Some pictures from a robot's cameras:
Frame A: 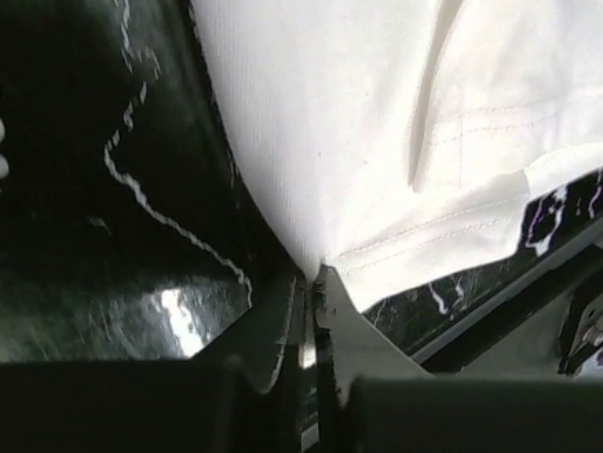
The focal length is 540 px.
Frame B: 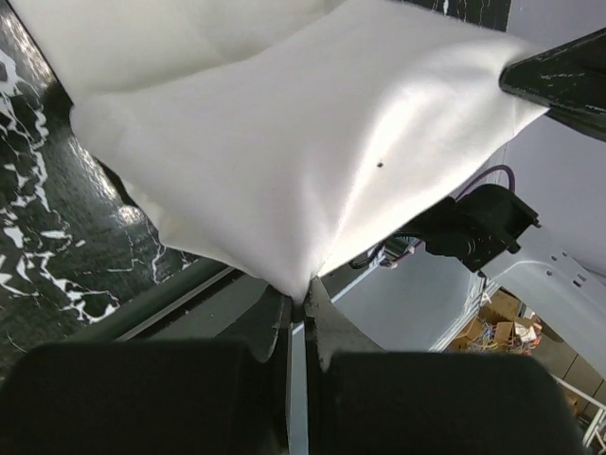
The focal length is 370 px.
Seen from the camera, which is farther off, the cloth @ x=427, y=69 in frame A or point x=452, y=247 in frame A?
Point x=452, y=247 in frame A
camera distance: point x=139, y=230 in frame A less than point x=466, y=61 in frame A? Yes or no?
Yes
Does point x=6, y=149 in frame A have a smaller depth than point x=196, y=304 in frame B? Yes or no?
Yes
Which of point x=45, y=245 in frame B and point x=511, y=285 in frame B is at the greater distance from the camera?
Point x=511, y=285 in frame B
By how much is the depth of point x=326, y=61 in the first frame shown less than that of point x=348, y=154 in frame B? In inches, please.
1.5 in
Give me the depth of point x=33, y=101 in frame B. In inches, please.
7.9 in
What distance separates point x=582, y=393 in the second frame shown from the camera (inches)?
141.8 in
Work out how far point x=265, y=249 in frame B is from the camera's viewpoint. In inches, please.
5.2 in
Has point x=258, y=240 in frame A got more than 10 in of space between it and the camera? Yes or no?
No
